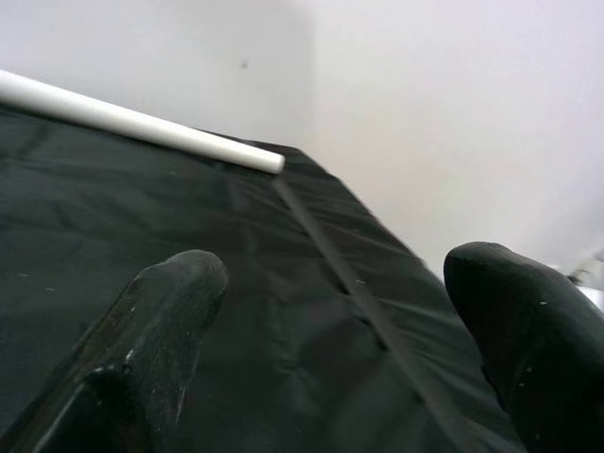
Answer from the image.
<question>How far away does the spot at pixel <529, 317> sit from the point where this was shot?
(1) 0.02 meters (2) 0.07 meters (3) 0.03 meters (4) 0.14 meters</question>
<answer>2</answer>
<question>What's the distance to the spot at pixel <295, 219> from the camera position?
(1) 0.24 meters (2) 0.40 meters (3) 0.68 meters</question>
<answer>2</answer>
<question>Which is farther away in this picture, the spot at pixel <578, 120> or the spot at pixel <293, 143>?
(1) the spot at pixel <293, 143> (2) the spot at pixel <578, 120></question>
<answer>2</answer>
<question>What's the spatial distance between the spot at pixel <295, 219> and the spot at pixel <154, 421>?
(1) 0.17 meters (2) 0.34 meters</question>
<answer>2</answer>
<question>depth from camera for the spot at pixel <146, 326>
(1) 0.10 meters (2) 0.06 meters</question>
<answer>2</answer>
